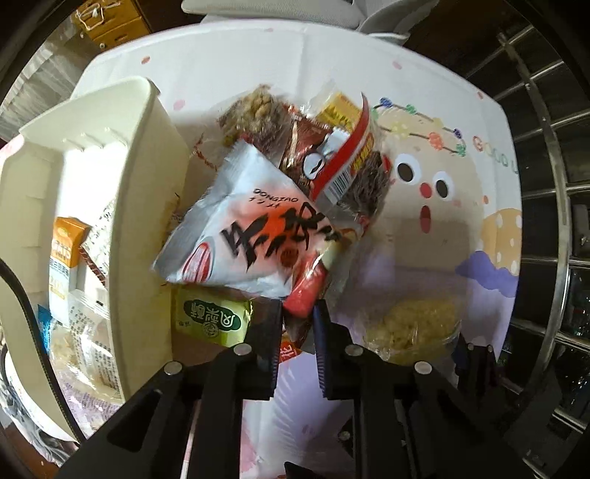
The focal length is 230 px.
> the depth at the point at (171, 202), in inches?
about 5.2 in
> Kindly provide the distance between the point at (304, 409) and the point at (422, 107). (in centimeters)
about 31.5 cm
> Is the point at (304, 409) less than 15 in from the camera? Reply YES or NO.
YES
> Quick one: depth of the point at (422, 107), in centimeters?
about 17.2 cm
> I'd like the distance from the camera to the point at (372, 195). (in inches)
about 5.7 in
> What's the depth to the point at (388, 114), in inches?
about 6.6 in
